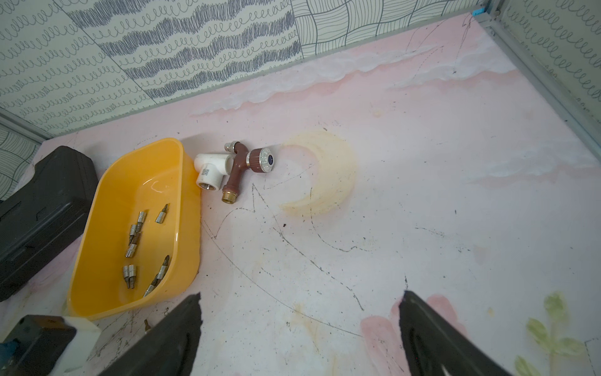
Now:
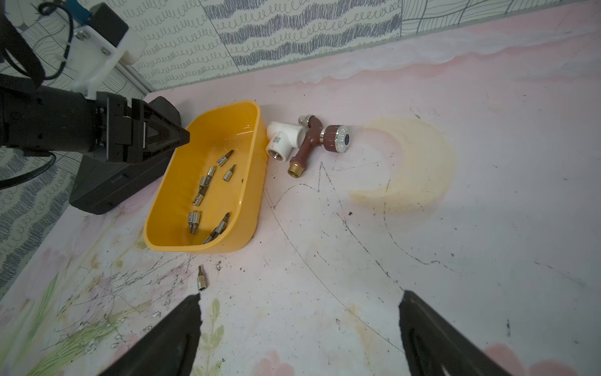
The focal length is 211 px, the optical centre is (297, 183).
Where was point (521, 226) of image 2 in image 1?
[404, 203]
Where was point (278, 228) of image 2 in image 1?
[222, 256]
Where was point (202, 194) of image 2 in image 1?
[134, 243]
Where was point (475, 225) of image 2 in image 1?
[376, 210]
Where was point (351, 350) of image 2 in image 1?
[302, 345]
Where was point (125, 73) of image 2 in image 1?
[5, 123]
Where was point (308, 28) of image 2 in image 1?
[219, 58]
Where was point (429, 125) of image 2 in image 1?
[335, 135]
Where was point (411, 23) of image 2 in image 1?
[309, 48]
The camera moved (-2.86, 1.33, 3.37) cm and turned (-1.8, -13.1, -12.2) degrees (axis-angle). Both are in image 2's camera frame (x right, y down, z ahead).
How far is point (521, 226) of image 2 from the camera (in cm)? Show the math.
Match in image 1: (404, 203)
Lens distortion: small
With the camera's turn undone = (404, 203) rotated by (1.8, 13.1, 12.2) degrees = (465, 230)
Disparity in x = 465 - 521 = -56 px
Pixels from centre = 465 - 297 = 168 px
Depth = (focal length * move right - pixels from centre * move ahead) / disparity = (211 * (-2.86) - 168 * 3.37) / (-56) = (-603.46 - 566.16) / (-56) = -1169.62 / (-56) = 20.9 cm
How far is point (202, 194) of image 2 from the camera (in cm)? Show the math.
Match in image 1: (134, 243)
Lens distortion: small
With the camera's turn undone = (134, 243) rotated by (1.8, 13.1, 12.2) degrees = (194, 202)
Disparity in x = 194 - 202 = -8 px, too small to triangulate
Depth ≈ 37.8 cm
